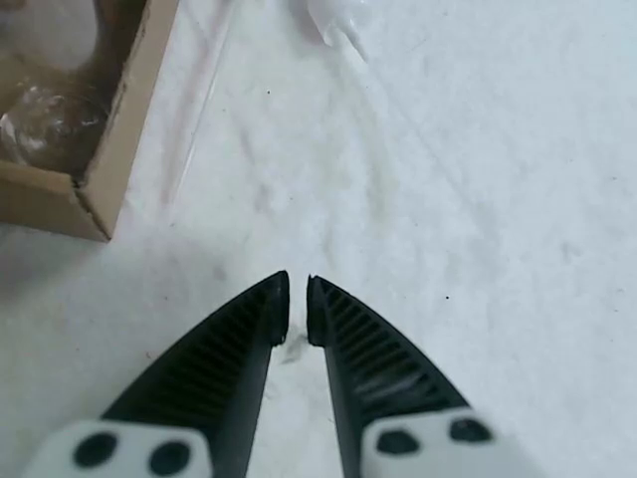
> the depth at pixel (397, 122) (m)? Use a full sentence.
In camera coordinates, pixel (397, 122) has a depth of 0.235 m.
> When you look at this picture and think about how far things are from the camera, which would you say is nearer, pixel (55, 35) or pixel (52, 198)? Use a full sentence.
Of the two, pixel (55, 35) and pixel (52, 198), the one nearest the camera is pixel (52, 198).
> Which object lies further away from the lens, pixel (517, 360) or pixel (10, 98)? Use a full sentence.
Seen from the camera, of pixel (517, 360) and pixel (10, 98) the further one is pixel (517, 360).
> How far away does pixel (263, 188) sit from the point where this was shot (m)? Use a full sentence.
The distance from the camera to pixel (263, 188) is 0.204 m.
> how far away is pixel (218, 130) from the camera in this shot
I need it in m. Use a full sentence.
The depth of pixel (218, 130) is 0.205 m.
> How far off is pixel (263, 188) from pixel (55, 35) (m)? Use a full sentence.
Pixel (55, 35) and pixel (263, 188) are 0.101 m apart.
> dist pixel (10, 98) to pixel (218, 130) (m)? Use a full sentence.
distance from pixel (10, 98) to pixel (218, 130) is roughly 0.080 m
